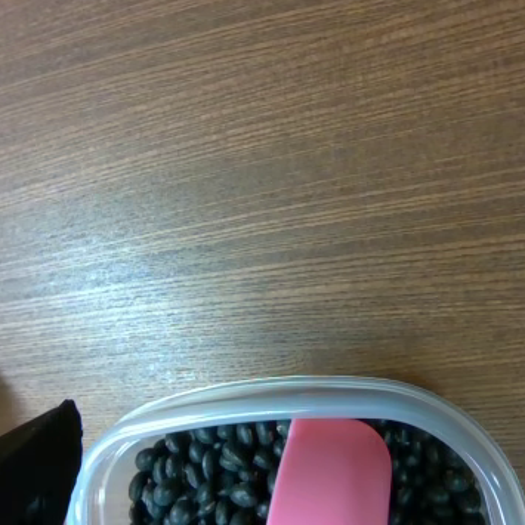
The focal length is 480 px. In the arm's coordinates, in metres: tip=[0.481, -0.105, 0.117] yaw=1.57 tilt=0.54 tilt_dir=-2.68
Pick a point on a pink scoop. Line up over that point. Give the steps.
Pink scoop: pixel (334, 475)
Going straight down, the gripper lands at: (363, 377)
Offset right in the image ≈ -0.008 m
Offset up in the image ≈ -0.029 m
Image right, in the arm's axes = (cos(yaw), sin(yaw)) = (cos(1.57), sin(1.57)) = (0.001, 1.000)
Image up, in the arm's axes = (-sin(yaw), cos(yaw)) = (-1.000, 0.001)
Move = offset right × image right + offset up × image up = -0.008 × (0.001, 1.000) + (-0.029) × (-1.000, 0.001) = (0.029, -0.008) m
Target = tip + move = (0.481, -0.105) + (0.029, -0.008) = (0.510, -0.113) m
Length of the move = √(0.029² + (-0.008)²) = 0.030 m
Already lined up (within 0.02 m)? 0.030 ≥ 0.02, so no
